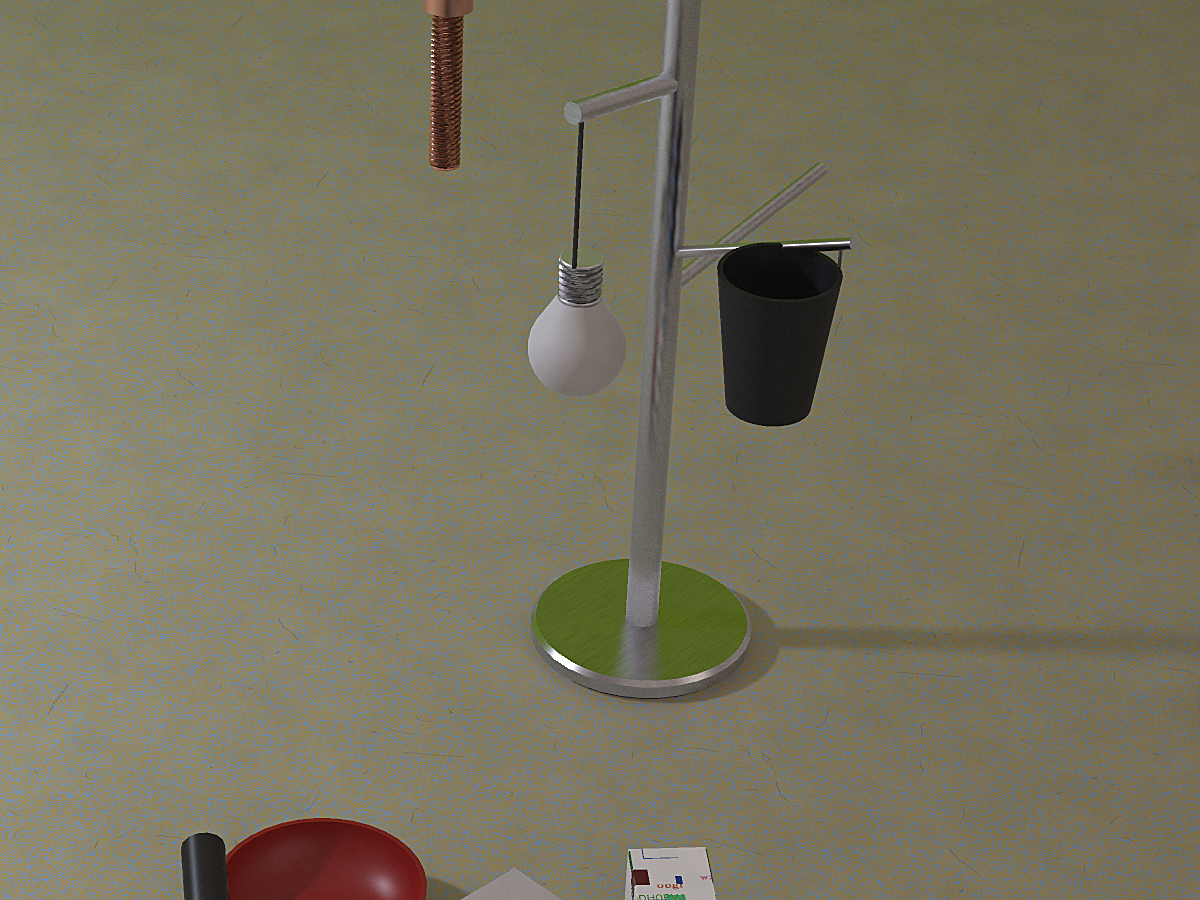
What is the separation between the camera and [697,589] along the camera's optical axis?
1.904 meters

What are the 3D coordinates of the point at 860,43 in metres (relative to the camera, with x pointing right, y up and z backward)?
(0.238, 0.371, -2.693)

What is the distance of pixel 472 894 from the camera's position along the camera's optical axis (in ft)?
5.302

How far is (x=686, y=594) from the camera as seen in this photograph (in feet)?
6.230

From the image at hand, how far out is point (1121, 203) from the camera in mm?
2440

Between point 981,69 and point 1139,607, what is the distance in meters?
0.847

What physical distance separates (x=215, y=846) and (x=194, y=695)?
1.145 feet

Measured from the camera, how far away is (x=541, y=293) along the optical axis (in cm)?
226.1

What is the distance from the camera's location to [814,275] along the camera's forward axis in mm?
1667

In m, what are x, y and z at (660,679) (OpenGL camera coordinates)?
(0.037, -0.142, -1.819)

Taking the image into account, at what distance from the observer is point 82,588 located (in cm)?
189.6

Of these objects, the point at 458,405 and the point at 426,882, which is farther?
the point at 458,405

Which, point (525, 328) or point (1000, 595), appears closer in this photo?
point (1000, 595)

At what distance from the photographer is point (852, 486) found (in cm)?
204.6

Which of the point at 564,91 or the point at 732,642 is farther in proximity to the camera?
the point at 564,91

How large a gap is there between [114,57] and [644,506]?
38.23 inches

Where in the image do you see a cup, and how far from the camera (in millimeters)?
(774, 329), 1623 millimeters

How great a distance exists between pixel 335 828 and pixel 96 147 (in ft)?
3.090
